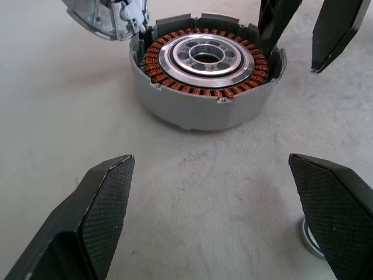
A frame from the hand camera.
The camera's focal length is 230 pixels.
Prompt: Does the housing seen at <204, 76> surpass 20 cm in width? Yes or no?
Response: No.

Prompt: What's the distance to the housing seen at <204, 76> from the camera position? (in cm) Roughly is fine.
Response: 13 cm.

